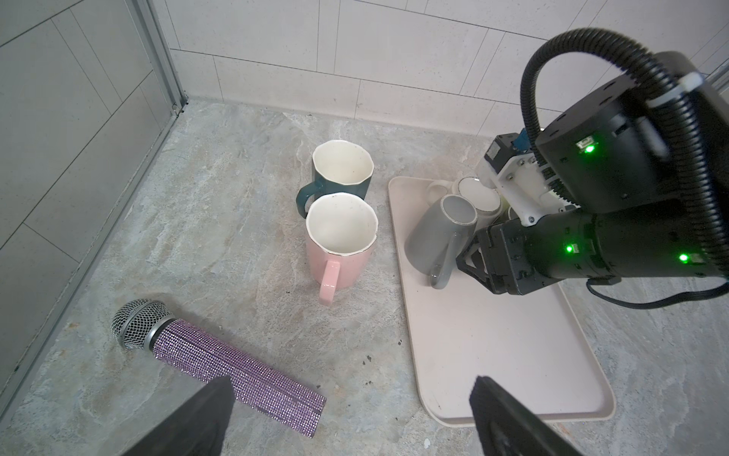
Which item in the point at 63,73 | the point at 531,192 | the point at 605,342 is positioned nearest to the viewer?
the point at 531,192

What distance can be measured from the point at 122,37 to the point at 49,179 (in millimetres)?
266

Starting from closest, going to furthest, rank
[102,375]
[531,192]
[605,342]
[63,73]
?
[531,192] < [102,375] < [63,73] < [605,342]

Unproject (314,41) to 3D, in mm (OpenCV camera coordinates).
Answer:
(-75, -378, 511)

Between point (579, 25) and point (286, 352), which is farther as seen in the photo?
point (579, 25)

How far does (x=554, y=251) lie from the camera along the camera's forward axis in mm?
218

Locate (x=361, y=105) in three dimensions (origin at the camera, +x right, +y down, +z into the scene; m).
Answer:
(0.023, -0.310, 0.611)

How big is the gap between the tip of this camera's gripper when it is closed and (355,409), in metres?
0.234

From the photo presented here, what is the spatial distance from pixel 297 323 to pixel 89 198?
1.212 feet

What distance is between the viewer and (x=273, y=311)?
33.5cm

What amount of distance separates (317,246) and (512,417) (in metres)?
0.213

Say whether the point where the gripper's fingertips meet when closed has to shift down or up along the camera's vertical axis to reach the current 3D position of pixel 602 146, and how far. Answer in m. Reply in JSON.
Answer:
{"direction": "up", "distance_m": 0.103}

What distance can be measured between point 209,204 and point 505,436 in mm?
444

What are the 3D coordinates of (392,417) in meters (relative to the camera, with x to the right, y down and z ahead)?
(0.047, 0.186, 0.292)

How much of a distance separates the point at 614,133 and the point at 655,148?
2.0cm

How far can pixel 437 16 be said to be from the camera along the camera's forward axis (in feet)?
1.605

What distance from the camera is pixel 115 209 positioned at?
429 mm

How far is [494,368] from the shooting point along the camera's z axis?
0.338 m

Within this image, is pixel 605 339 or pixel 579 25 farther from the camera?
pixel 579 25

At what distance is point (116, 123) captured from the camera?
16.89 inches

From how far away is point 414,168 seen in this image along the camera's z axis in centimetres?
53.7

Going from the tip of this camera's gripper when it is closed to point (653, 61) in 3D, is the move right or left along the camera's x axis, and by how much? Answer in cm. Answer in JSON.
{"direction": "right", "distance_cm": 14.0}

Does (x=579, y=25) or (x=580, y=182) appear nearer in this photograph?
(x=580, y=182)

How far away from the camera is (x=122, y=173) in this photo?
44.5cm

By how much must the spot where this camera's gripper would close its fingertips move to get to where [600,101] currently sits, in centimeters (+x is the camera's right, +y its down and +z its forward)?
(14.6, -12.8, 5.4)

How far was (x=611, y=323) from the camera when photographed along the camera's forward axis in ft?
1.343

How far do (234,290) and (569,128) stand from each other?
1.198 feet
